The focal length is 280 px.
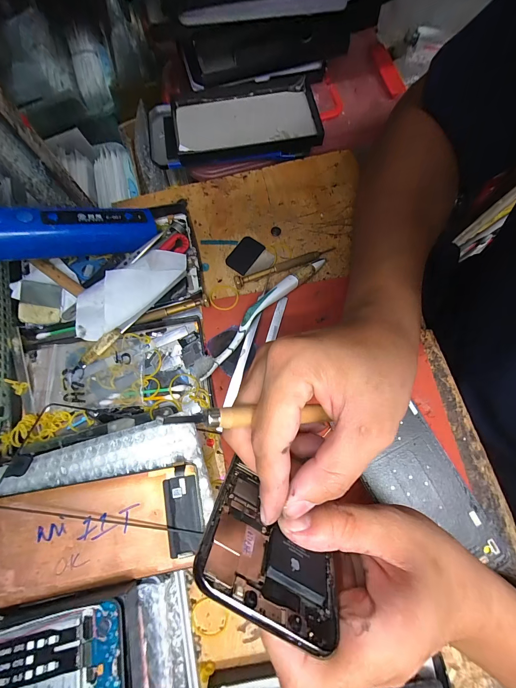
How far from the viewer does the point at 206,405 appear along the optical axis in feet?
0.842

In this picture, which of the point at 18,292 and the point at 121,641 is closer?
the point at 121,641

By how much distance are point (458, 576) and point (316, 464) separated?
0.313 feet

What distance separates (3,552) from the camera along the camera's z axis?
0.635ft

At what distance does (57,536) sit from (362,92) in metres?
0.578

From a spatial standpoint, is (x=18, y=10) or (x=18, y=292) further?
(x=18, y=10)

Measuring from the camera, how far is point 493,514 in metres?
0.239

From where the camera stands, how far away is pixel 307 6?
27.6 centimetres

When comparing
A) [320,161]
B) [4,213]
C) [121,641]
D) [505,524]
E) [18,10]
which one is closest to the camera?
[121,641]

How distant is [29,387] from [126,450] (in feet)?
0.393

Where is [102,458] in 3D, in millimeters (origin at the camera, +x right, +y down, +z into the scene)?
(-116, 86, 210)

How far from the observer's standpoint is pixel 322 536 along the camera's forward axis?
0.482ft

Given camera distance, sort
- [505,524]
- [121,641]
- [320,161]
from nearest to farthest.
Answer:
[121,641], [505,524], [320,161]

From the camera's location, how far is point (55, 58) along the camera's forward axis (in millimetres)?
443

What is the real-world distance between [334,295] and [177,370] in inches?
6.63

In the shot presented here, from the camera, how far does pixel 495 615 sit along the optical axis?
15.2cm

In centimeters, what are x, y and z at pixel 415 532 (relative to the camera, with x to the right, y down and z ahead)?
(8.7, 10.4, 15.5)

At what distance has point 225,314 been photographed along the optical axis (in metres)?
0.277

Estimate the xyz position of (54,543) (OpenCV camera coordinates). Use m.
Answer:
(-0.143, 0.140, 0.198)

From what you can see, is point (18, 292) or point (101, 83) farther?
point (101, 83)

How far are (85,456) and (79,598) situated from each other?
0.091 m

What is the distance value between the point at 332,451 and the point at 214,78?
0.423 meters

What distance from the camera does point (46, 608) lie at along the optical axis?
188 mm
